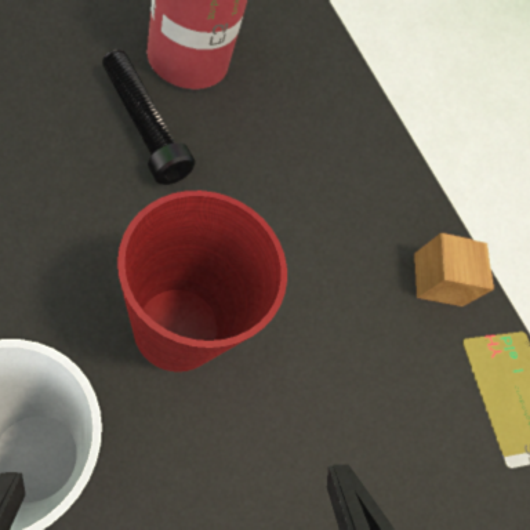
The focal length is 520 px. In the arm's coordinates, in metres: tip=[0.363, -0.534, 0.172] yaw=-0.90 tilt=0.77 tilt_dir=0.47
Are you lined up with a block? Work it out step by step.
Block: at (453, 269)
Spot straight below the gripper: (138, 491)
Offset right in the image ≈ 0.200 m
Offset up in the image ≈ 0.132 m
Image right, in the arm's axes = (cos(yaw), sin(yaw)) = (cos(-0.90), sin(-0.90)) = (0.622, -0.783)
Image up, in the arm's axes = (-sin(yaw), cos(yaw)) = (0.783, 0.622)
Move = offset right × image right + offset up × image up = 0.200 × (0.622, -0.783) + 0.132 × (0.783, 0.622) = (0.228, -0.074) m
Target = tip + move = (0.363, -0.534) + (0.228, -0.074) = (0.591, -0.608) m
Length of the move = √(0.228² + (-0.074)²) = 0.240 m
Lined up (within 0.02 m)? 0.240 ≥ 0.02, so no
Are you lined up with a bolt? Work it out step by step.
Bolt: at (148, 122)
Spot straight below the gripper: (138, 491)
Offset right in the image ≈ -0.005 m
Offset up in the image ≈ 0.235 m
Image right, in the arm's axes = (cos(yaw), sin(yaw)) = (cos(-0.90), sin(-0.90)) = (0.622, -0.783)
Image up, in the arm's axes = (-sin(yaw), cos(yaw)) = (0.783, 0.622)
Move = offset right × image right + offset up × image up = -0.005 × (0.622, -0.783) + 0.235 × (0.783, 0.622) = (0.181, 0.150) m
Target = tip + move = (0.363, -0.534) + (0.181, 0.150) = (0.544, -0.384) m
Length of the move = √(0.181² + 0.150²) = 0.235 m
Lined up (within 0.02 m)? 0.235 ≥ 0.02, so no
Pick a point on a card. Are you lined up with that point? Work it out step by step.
Card: at (516, 399)
Spot straight below the gripper: (138, 491)
Offset right in the image ≈ 0.254 m
Offset up in the image ≈ 0.053 m
Image right, in the arm's axes = (cos(yaw), sin(yaw)) = (cos(-0.90), sin(-0.90)) = (0.622, -0.783)
Image up, in the arm's axes = (-sin(yaw), cos(yaw)) = (0.783, 0.622)
Move = offset right × image right + offset up × image up = 0.254 × (0.622, -0.783) + 0.053 × (0.783, 0.622) = (0.199, -0.166) m
Target = tip + move = (0.363, -0.534) + (0.199, -0.166) = (0.562, -0.700) m
Length of the move = √(0.199² + (-0.166)²) = 0.259 m
Lined up (within 0.02 m)? 0.259 ≥ 0.02, so no
